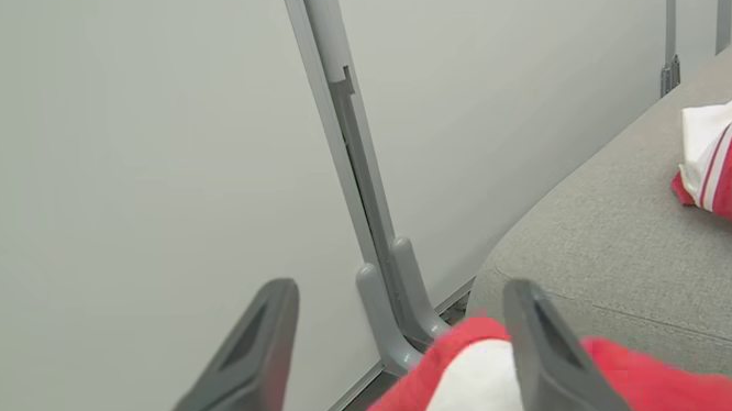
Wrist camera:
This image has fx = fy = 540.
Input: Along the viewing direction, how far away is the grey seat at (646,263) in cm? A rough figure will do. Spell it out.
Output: Forty-one centimetres
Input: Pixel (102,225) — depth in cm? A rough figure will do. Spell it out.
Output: Fifty-two centimetres
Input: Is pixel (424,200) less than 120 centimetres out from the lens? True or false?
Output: True
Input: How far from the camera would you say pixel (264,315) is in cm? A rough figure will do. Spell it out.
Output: Ten centimetres
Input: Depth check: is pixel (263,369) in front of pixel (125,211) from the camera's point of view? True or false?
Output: True
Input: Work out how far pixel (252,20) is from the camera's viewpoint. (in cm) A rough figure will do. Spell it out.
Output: Sixty centimetres
